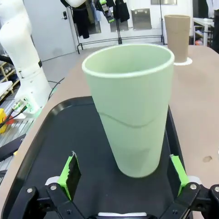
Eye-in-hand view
straight-line distance the point at (50, 31) to the cup @ (131, 110) - 421.4 cm
straight-line distance the point at (145, 18) to the point at (9, 48) - 358.5 cm
straight-line distance the point at (205, 82) to the point at (145, 79) - 35.8 cm
straight-line distance the point at (181, 66) to the point at (86, 49) - 378.2 cm
farther object (the point at (86, 49) | the cup @ (131, 110)) - the point at (86, 49)
range offset the point at (9, 48) behind the point at (205, 82) - 9.4 cm
sensor-to-point at (145, 79) distance - 11.8 cm
camera-to-point at (181, 66) distance - 47.6 cm
